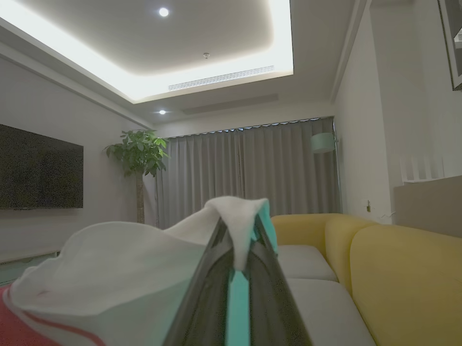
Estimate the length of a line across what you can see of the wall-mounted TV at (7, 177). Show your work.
Real size ≈ 70.3 cm
Edges: (7, 126), (7, 208)
Size in the image = 208 - 126 = 82 px
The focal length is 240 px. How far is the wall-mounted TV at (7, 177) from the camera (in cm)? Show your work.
Depth = focal length × real size / size in the image = 240 × 70.3 / 82 = 205.8 cm
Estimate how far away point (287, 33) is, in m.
2.234
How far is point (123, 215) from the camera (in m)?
3.276
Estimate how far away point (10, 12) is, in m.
1.918
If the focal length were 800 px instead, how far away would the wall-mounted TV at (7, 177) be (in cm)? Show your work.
Depth = focal length × real size / size in the image = 800 × 70.3 / 82 = 685.9 cm
